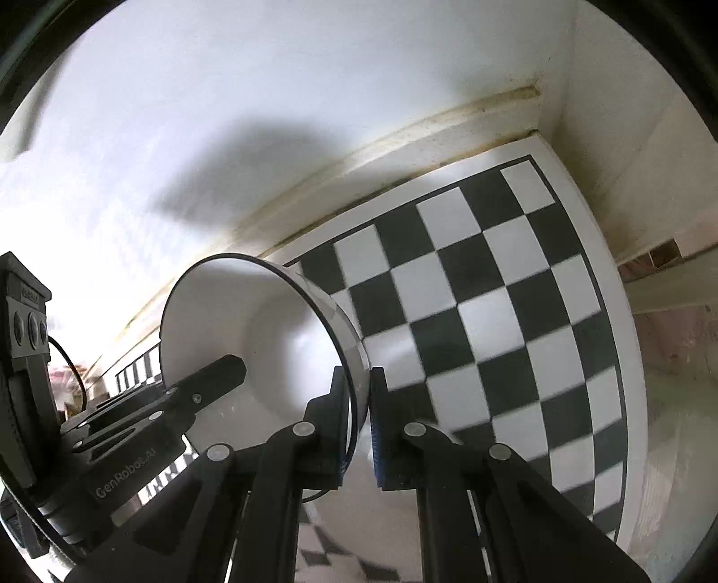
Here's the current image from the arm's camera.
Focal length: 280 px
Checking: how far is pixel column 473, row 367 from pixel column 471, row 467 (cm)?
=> It's about 13.7 cm.
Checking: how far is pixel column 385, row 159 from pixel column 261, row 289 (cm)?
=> It's about 13.9 cm.
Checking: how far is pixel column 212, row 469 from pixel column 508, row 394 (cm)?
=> It's about 19.2 cm.
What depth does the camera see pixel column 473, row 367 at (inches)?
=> About 7.4 in.
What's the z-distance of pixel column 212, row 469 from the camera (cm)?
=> It's roughly 5.6 cm from the lens.
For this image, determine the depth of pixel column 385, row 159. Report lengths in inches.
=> Roughly 7.7 in from the viewpoint.
